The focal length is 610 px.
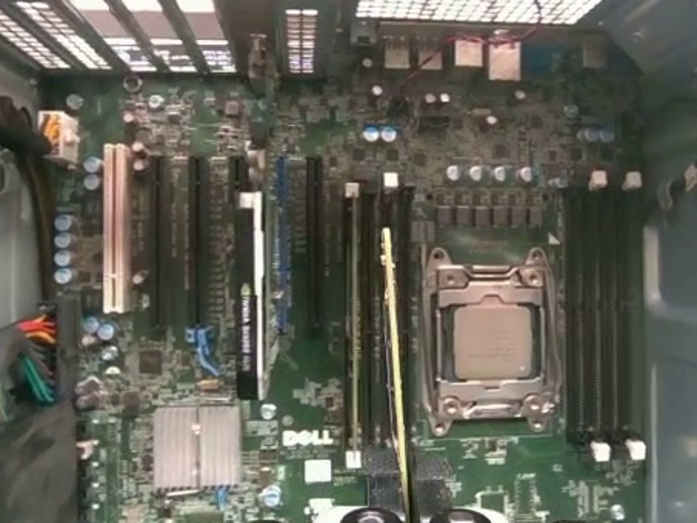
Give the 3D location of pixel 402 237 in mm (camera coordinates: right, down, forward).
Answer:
(29, -13, 332)

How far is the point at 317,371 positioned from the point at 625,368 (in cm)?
17.4

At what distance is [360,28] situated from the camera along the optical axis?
301mm

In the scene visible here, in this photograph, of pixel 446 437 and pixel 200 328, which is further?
pixel 446 437

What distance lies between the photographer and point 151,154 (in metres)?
0.323

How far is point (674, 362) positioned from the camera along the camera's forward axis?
0.318m

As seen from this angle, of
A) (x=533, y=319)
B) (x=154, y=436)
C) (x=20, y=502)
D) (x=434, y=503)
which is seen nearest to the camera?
(x=434, y=503)

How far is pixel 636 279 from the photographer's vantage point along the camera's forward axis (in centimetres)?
34.3

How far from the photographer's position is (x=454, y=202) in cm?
33.5

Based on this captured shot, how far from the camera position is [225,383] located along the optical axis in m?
0.327

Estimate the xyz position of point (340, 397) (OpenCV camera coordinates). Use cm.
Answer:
(-0.4, 7.4, 33.2)

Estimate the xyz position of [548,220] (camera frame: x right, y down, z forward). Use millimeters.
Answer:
(113, -23, 340)

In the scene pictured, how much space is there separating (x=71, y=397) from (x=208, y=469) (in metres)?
0.078

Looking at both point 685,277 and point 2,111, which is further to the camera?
point 685,277

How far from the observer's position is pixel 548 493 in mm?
340

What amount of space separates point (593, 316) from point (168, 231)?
0.237 meters

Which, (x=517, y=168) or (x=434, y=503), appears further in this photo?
(x=517, y=168)

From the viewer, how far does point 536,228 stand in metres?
0.339

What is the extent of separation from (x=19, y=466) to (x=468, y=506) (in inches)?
8.81

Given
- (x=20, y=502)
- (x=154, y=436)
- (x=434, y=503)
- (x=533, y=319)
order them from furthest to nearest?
1. (x=533, y=319)
2. (x=154, y=436)
3. (x=20, y=502)
4. (x=434, y=503)

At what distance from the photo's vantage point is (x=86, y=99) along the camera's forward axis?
1.053 ft

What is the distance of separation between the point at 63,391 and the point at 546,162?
11.04 inches

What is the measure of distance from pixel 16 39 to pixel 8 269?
0.342 ft
